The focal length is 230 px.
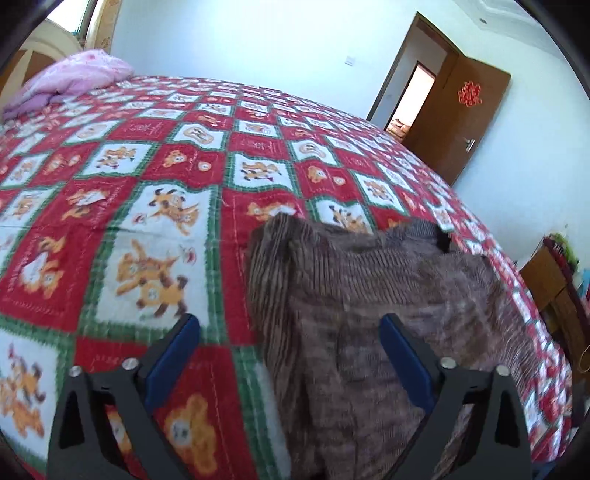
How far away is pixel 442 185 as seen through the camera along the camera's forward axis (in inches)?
25.47

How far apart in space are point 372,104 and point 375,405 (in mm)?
2498

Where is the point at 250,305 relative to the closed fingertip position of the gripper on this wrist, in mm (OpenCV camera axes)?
(-23, -1, 8)

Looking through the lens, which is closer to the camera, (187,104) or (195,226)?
(195,226)

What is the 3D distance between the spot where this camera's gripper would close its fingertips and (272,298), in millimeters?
13

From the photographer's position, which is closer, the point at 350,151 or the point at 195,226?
the point at 195,226

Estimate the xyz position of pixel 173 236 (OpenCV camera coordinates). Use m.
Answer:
(-0.087, -0.012, 0.156)

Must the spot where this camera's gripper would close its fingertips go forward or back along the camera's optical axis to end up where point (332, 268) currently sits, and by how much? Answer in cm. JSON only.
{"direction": "forward", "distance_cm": 2.9}

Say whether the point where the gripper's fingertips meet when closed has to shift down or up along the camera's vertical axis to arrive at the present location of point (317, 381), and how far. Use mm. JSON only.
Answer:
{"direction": "down", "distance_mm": 37}

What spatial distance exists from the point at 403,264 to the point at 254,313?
0.141 meters

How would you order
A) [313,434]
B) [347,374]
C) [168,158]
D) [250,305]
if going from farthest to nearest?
[168,158] > [250,305] > [347,374] > [313,434]

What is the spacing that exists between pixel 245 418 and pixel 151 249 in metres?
0.126

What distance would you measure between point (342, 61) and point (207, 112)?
193.6 cm

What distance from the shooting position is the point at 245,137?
33.7cm

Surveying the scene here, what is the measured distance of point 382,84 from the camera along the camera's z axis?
1.676 meters

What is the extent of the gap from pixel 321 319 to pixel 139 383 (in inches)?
4.06

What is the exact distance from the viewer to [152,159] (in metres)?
0.215

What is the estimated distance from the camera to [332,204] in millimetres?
254

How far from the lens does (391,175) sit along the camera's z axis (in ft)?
1.352

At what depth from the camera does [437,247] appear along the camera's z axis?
10.81 inches

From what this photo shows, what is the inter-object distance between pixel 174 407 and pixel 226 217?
0.154 metres

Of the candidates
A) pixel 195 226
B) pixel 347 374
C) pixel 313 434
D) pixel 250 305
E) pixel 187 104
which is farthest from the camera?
pixel 187 104

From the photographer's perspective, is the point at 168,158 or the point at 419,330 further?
the point at 168,158

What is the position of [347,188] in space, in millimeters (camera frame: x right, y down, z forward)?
(82, -88, 298)

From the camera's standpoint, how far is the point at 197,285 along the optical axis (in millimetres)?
137

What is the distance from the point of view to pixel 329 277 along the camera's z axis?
0.501ft

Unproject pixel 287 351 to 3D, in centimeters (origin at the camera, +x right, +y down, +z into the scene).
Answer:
(-0.1, 5.5, 11.7)
